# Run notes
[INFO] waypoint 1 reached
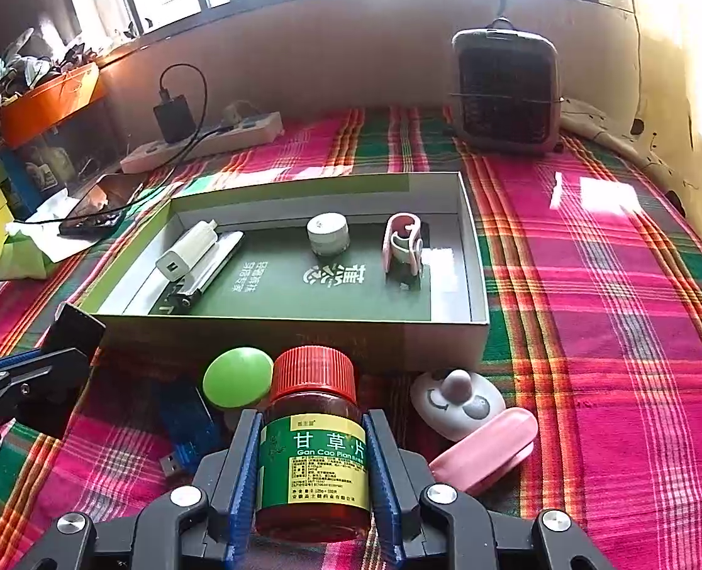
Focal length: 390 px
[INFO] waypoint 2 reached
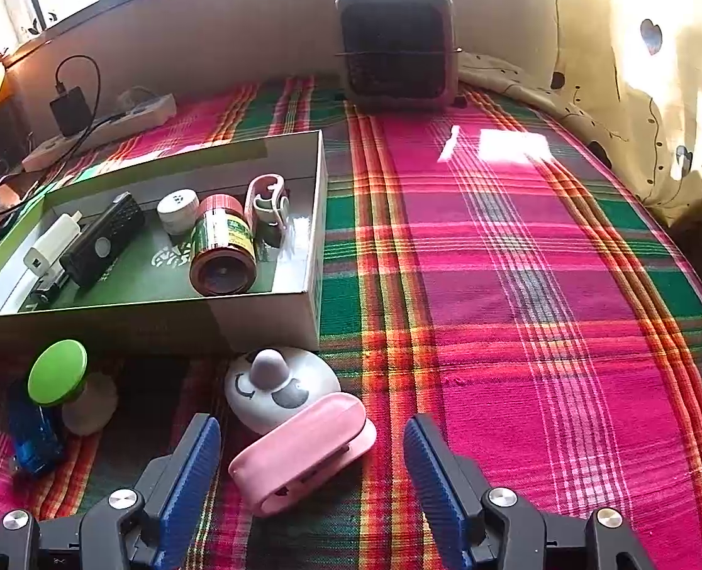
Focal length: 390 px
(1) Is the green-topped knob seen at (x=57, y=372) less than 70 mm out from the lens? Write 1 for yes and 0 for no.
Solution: 0
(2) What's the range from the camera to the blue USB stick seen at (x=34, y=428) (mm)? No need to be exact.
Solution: 120
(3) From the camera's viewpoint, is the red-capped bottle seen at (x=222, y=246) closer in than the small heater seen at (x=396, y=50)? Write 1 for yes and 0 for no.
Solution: 1
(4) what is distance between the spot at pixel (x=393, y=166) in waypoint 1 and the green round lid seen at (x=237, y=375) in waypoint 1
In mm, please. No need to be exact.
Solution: 284
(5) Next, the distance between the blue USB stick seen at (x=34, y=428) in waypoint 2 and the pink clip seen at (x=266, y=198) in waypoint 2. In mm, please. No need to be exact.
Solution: 179
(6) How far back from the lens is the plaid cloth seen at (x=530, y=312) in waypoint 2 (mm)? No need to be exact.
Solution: 167
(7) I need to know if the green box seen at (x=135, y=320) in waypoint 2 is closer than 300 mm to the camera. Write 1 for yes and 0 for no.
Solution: 1
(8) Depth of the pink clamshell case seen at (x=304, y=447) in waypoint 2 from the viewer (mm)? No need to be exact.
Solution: 107
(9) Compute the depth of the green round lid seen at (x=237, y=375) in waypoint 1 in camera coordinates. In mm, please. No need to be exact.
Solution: 160
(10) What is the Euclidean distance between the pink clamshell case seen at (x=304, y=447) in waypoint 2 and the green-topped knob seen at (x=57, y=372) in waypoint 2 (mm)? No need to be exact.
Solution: 109
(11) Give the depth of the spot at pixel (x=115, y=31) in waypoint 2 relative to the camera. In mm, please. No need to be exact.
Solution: 429
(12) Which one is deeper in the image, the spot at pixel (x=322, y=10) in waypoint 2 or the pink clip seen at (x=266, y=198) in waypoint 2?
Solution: spot at pixel (x=322, y=10) in waypoint 2
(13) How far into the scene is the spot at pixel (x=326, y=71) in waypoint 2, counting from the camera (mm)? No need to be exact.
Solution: 504
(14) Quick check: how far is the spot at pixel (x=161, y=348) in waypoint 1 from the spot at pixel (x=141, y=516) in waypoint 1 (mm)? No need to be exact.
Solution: 159
